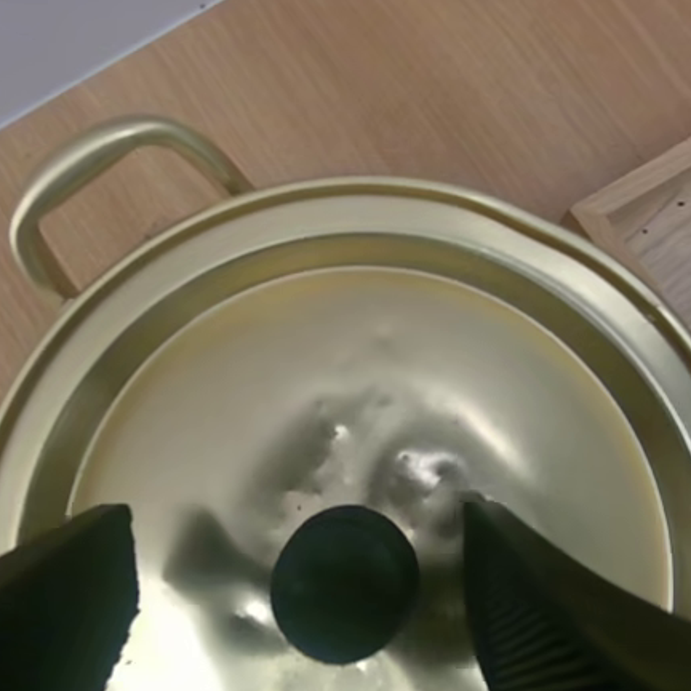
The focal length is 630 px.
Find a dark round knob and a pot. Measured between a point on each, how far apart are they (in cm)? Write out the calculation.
Dark round knob: at (344, 575), depth ≈ 10.4 cm
Pot: at (391, 346), depth ≈ 14.1 cm
Offset in the image plane ≈ 4.1 cm
Depth offset = 14.1 − 10.4 = 3.7 cm
Straight-line distance = √(offset in the image plane² + depth offset²) = √(4.1² + 3.7²) = 5.5 cm
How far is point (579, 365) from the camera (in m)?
0.138
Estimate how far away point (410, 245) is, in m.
0.143
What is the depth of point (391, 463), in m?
0.132
